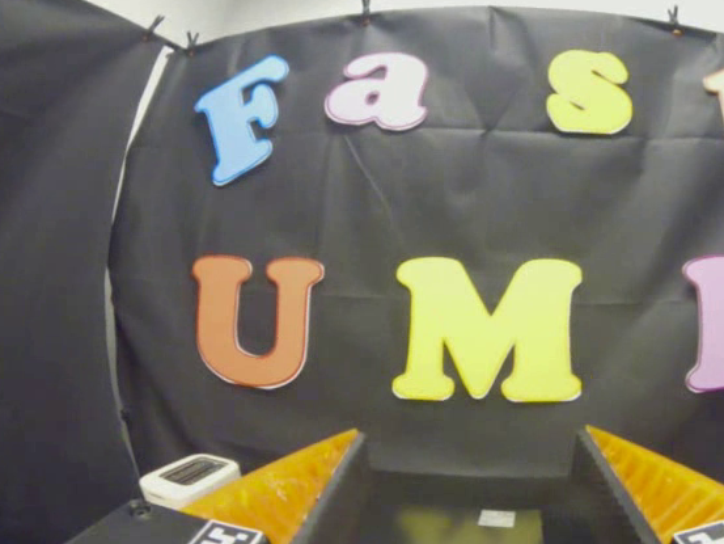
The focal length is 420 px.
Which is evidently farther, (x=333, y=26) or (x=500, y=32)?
(x=333, y=26)

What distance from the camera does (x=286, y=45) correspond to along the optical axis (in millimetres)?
983

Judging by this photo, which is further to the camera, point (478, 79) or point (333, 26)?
point (333, 26)

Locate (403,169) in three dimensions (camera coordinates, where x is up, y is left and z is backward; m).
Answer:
(0.241, -0.080, -0.845)

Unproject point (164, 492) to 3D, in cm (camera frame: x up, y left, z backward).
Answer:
(-43.1, 39.0, -58.5)

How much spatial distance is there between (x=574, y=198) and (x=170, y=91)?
1176 mm

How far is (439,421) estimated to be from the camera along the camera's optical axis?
2.389 ft

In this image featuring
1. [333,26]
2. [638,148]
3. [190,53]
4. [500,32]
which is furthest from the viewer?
[190,53]

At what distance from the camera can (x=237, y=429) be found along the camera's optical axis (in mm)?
835

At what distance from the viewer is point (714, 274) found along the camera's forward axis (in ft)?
1.931

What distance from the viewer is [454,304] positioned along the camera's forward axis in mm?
770

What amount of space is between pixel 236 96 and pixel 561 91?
2.644 ft

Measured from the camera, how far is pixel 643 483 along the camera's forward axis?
0.281 feet

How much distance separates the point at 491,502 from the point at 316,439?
36.8 cm

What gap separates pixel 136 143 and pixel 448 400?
3.691ft

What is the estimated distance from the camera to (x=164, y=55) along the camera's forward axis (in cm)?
108.3

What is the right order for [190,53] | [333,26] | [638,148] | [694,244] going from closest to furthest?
1. [694,244]
2. [638,148]
3. [333,26]
4. [190,53]

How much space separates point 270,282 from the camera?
0.885 m

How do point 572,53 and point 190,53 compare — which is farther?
point 190,53

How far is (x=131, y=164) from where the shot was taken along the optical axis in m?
1.028

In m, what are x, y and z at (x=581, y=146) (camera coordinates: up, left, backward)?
(0.298, -0.430, -0.732)

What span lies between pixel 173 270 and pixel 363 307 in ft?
1.620

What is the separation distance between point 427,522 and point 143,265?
34.85 inches
